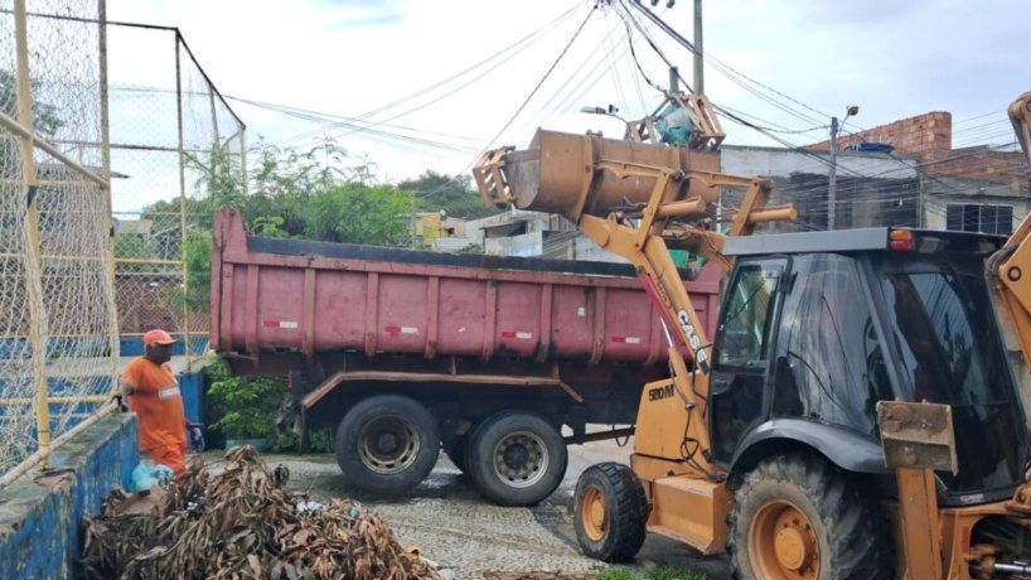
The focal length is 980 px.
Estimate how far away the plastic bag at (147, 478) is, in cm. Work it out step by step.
Edges: (128, 477), (173, 476)
Actual size ≈ 24.3 cm
Size in pixels = √((173 - 128)² + (477 - 476)²) = 45 px
Depth = focal length × actual size / size in pixels = 980 × 24.3 / 45 = 529.2 cm
